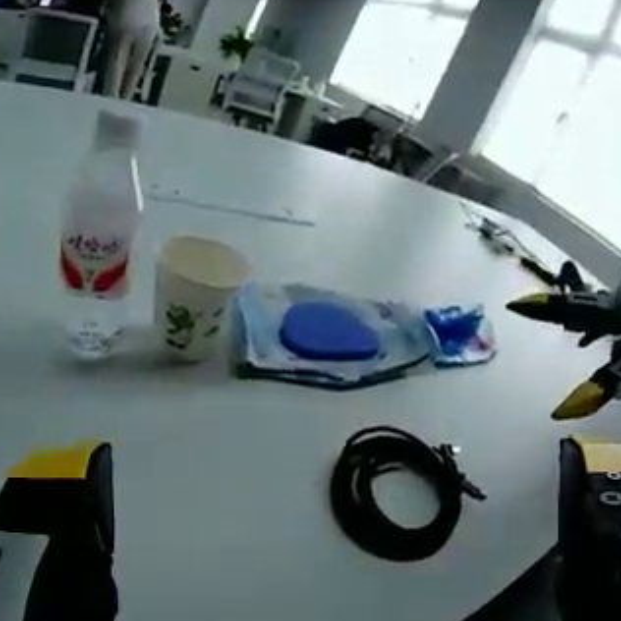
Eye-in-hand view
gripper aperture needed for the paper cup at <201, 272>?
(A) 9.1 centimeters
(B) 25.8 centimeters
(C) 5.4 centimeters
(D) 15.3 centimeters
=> (C)
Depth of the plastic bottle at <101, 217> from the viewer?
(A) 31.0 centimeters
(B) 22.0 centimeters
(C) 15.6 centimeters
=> (B)
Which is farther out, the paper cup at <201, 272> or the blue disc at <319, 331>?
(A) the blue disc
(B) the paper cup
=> (A)
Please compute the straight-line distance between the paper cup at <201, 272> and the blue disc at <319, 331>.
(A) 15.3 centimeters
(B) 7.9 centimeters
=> (A)
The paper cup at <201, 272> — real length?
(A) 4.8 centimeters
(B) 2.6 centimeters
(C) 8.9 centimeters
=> (C)
